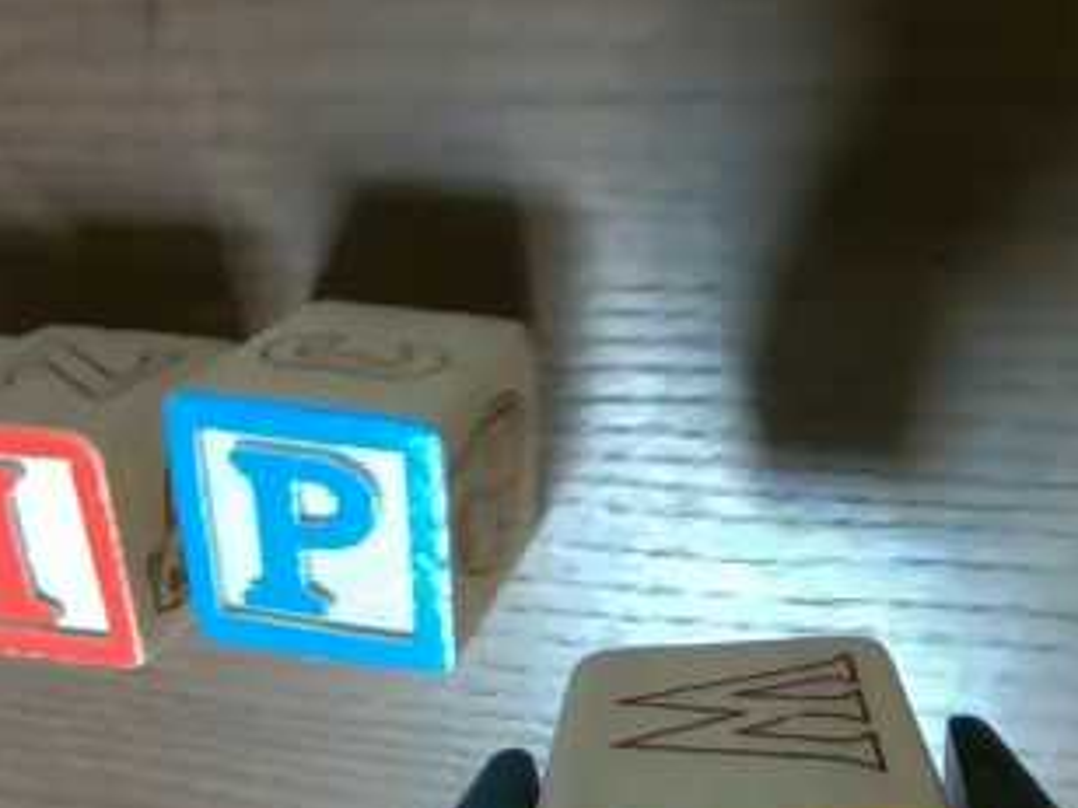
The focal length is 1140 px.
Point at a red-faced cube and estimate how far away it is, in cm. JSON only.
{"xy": [15, 466], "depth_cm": 12.1}
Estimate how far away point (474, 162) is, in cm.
13.0
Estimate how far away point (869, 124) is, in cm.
12.1
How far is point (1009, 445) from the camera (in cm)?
13.2
